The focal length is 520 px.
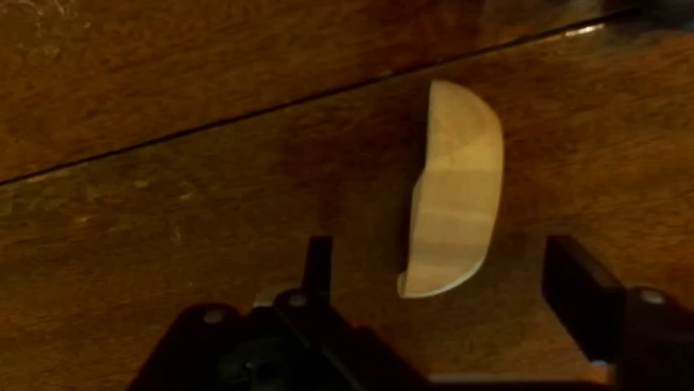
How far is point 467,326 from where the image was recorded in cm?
19.6

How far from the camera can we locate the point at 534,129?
0.539 ft

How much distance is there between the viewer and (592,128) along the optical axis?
0.164 metres

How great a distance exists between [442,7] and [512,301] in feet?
0.354

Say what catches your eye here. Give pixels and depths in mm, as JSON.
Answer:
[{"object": "wooden block", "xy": [458, 182], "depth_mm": 144}]

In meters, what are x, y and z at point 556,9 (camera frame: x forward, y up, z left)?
(0.148, 0.053, -0.060)

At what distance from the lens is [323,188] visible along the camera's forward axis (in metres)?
0.174

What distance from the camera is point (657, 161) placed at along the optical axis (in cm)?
16.7

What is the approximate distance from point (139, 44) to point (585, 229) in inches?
6.19

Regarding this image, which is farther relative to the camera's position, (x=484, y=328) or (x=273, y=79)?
(x=484, y=328)

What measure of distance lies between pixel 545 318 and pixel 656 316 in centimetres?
8.4

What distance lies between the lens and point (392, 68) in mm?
157

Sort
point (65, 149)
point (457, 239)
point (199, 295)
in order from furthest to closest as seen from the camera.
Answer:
point (199, 295), point (65, 149), point (457, 239)

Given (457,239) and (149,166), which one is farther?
(149,166)

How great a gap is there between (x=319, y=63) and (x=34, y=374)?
174 millimetres

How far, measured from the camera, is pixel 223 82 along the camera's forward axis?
16.0 cm

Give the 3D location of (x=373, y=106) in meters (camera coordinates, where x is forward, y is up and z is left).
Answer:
(0.162, 0.028, -0.008)

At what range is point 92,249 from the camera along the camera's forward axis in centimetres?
18.7
